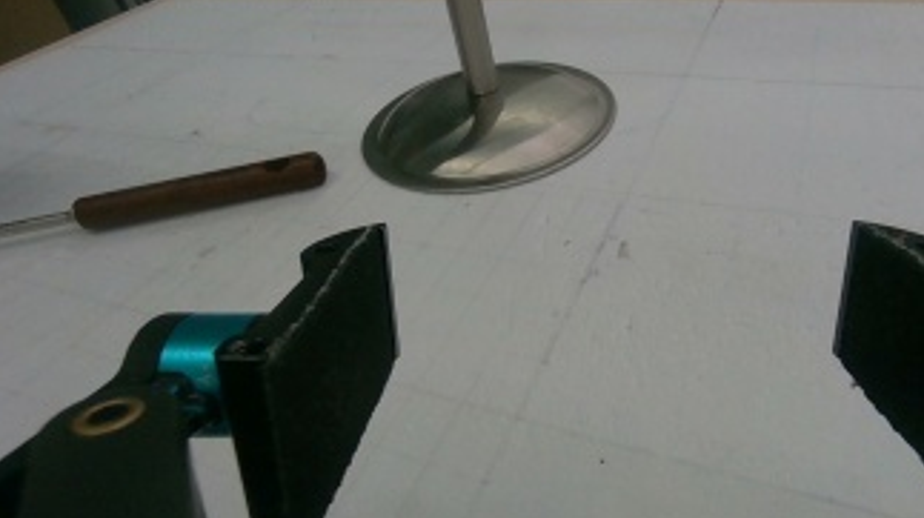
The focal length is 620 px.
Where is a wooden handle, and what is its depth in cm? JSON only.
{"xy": [287, 173], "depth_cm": 32.2}
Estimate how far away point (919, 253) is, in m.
0.086
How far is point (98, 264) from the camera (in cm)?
30.0
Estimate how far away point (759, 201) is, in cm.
27.5
